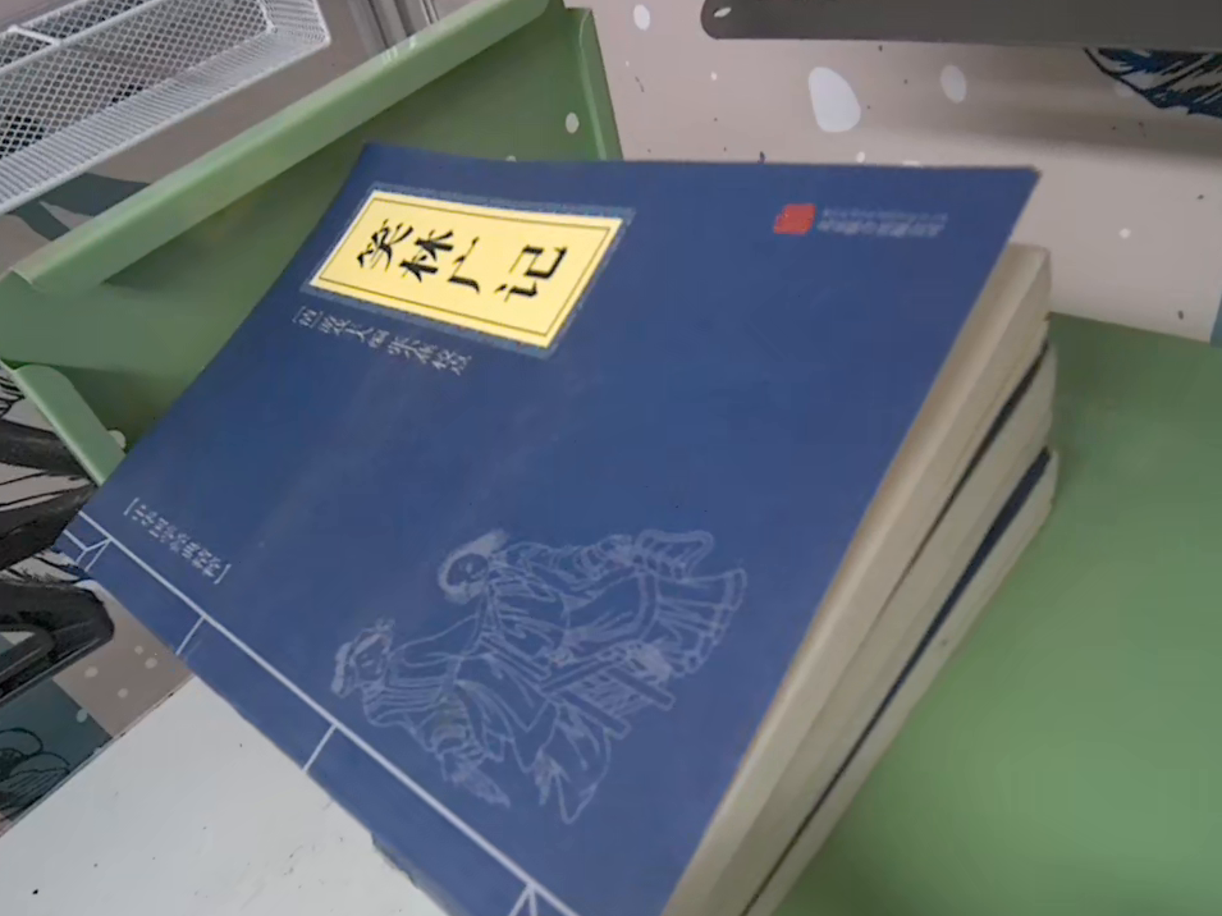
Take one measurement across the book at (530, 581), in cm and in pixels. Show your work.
True size ≈ 13.3 cm
Edge pixels: (351, 812), (855, 166)
Size in the image = √((855 − 351)² + (812 − 166)²) = 819 px
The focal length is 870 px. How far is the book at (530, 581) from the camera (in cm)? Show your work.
Distance = focal length × true size / size in the image = 870 × 13.3 / 819 = 14.1 cm
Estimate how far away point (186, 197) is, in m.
0.21
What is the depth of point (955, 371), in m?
0.13
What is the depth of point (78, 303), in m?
0.21
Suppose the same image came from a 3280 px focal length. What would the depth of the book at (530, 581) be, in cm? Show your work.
Distance = focal length × true size / size in the image = 3280 × 13.3 / 819 = 53.3 cm
